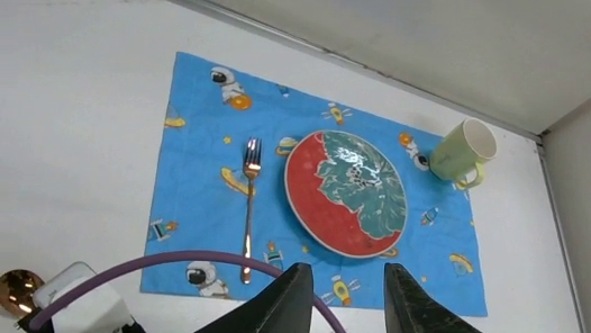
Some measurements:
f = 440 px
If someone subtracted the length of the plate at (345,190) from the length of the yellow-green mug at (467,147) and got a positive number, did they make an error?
yes

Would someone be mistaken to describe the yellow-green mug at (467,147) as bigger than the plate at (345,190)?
yes

